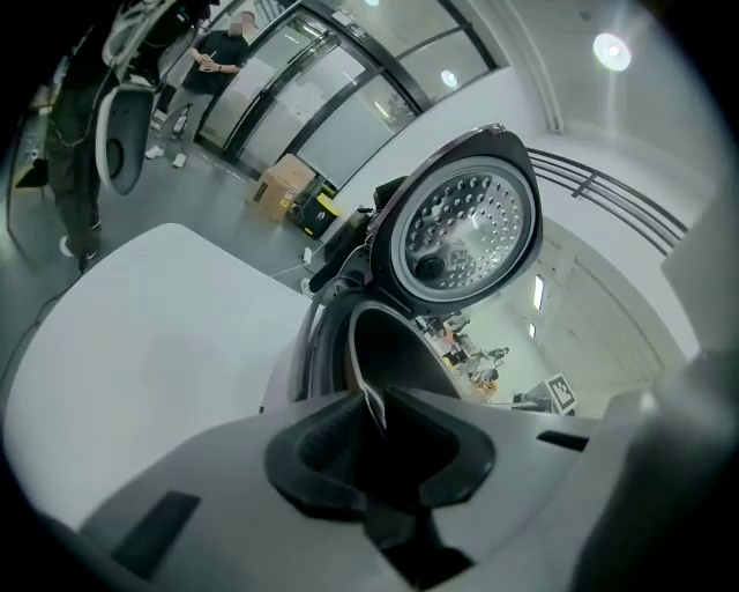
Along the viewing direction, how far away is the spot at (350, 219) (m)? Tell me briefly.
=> About 2.36 meters from the camera.
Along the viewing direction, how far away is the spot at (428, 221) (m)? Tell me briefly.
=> About 0.21 meters from the camera.
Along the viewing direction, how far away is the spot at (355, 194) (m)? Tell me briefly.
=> About 2.46 meters from the camera.
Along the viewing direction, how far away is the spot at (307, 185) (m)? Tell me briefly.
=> About 2.02 meters from the camera.
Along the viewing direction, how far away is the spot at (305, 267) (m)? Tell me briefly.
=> About 1.82 meters from the camera.
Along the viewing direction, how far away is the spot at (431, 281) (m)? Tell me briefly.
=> About 0.28 meters from the camera.
